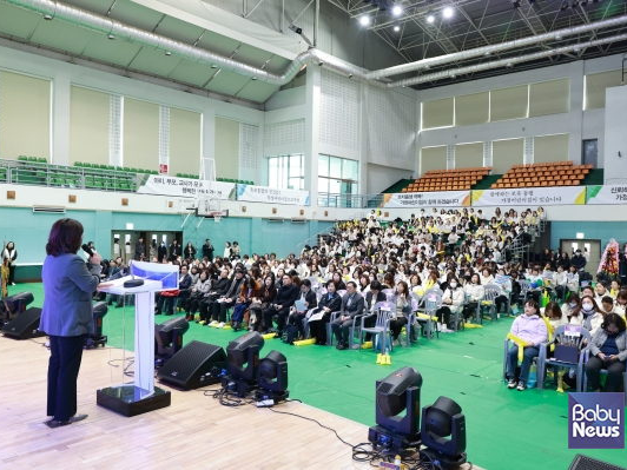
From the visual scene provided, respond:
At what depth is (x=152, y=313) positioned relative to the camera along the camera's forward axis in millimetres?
4727

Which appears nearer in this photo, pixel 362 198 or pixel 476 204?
pixel 476 204

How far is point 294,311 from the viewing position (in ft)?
30.2

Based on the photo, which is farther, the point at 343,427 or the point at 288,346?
the point at 288,346

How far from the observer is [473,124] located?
93.6 ft

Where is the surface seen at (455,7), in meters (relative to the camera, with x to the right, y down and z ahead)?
(6.41, -10.28, 21.97)

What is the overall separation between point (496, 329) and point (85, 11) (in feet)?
57.5

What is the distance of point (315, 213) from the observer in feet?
83.2

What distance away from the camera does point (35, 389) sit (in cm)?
547

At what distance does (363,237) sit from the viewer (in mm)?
22425

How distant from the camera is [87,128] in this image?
2059 cm

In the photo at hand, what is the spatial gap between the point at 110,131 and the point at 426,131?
61.1ft

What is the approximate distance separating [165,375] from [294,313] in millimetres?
3644

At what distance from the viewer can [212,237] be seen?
858 inches

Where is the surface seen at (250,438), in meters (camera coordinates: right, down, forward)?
(-0.57, 1.83, 4.33)

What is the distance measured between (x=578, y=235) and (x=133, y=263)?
20235mm

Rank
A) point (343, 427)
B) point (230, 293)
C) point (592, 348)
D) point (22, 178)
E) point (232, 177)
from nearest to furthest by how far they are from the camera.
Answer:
point (343, 427)
point (592, 348)
point (230, 293)
point (22, 178)
point (232, 177)

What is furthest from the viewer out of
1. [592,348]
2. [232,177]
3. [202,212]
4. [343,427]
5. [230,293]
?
[232,177]

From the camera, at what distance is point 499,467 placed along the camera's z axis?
13.5 feet

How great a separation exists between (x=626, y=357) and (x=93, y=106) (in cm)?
2118

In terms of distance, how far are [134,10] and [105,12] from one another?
1.12m

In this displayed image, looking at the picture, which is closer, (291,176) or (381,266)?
(381,266)

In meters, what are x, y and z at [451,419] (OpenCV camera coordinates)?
(1.09, 1.45, 3.82)
